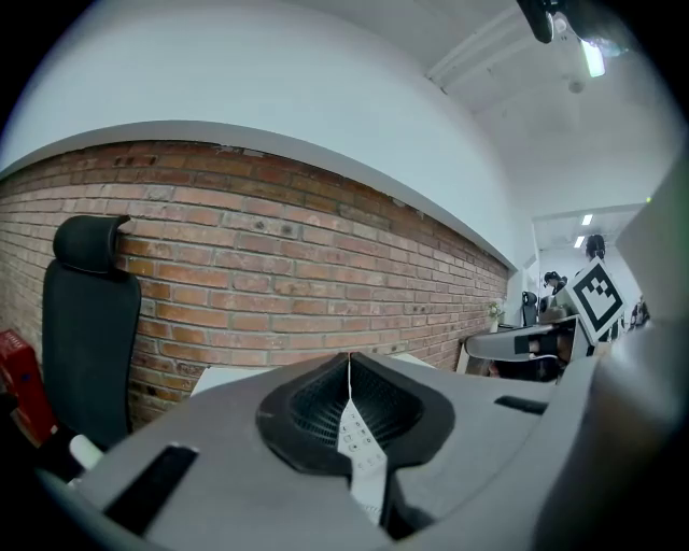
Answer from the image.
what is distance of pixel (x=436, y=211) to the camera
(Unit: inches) I'd estimate 26.4 inches.
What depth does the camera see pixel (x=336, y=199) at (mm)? It's about 565 millimeters away.
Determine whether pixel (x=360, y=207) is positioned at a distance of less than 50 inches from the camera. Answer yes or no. Yes
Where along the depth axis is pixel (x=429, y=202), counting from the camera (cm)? Roughly 61.3 centimeters.
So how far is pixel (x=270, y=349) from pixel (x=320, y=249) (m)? Close to 0.365 meters.
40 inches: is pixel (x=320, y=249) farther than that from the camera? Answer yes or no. No
